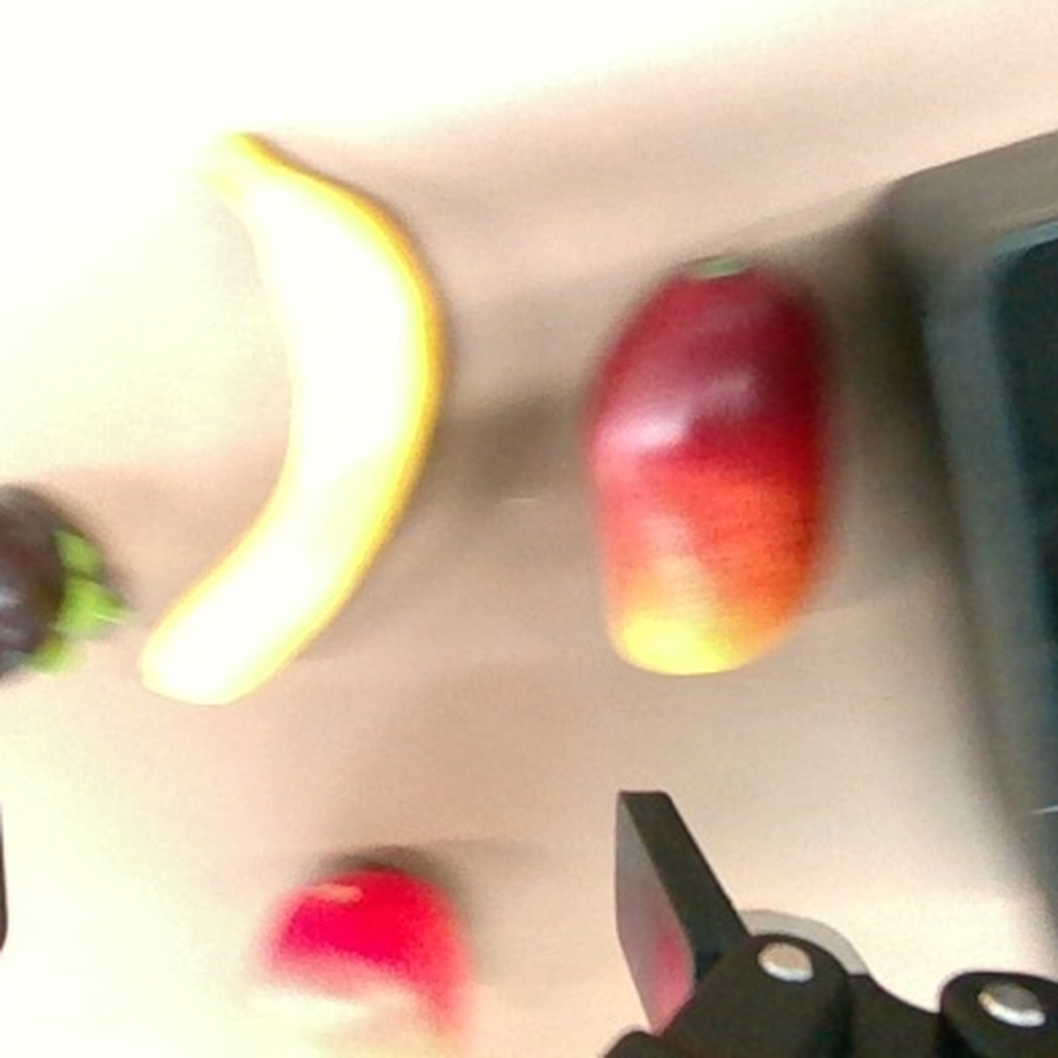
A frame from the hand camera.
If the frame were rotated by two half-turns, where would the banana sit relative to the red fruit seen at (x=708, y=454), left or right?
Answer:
Left
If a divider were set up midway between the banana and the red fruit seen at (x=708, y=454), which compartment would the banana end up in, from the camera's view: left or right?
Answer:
Left
